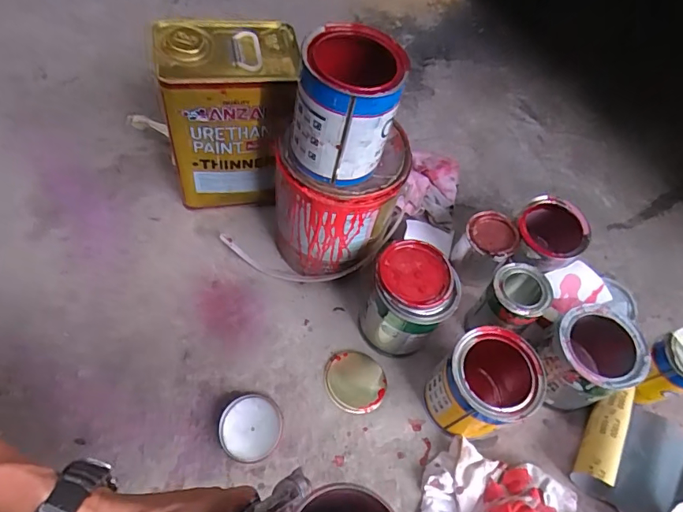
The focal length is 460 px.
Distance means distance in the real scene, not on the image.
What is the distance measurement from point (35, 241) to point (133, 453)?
1.075 feet

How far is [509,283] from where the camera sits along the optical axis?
0.589 metres

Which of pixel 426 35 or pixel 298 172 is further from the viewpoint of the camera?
pixel 426 35

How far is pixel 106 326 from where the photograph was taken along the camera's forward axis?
23.93 inches

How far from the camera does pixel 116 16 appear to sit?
2.660 feet

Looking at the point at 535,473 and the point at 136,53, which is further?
the point at 136,53

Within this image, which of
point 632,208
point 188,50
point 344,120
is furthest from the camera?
point 632,208

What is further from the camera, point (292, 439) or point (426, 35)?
point (426, 35)

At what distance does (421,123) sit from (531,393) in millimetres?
511

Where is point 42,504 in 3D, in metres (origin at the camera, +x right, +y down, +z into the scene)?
(-0.192, 0.160, 0.296)

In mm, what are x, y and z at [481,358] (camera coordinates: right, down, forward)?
(178, 131, 584)

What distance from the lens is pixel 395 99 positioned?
432 millimetres

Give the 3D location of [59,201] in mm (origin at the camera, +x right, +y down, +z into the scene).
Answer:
(-407, -79, 663)

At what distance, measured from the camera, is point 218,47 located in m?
0.507

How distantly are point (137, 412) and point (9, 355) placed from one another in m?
0.179

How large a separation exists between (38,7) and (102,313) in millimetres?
586

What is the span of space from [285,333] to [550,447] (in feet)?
1.234

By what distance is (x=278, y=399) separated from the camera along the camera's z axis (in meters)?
0.578

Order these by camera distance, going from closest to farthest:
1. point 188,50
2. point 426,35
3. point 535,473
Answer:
point 188,50, point 535,473, point 426,35

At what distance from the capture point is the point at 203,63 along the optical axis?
0.493 m

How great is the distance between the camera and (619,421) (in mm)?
567

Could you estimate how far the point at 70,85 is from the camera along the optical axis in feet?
2.461

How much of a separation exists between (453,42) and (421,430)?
2.490 feet
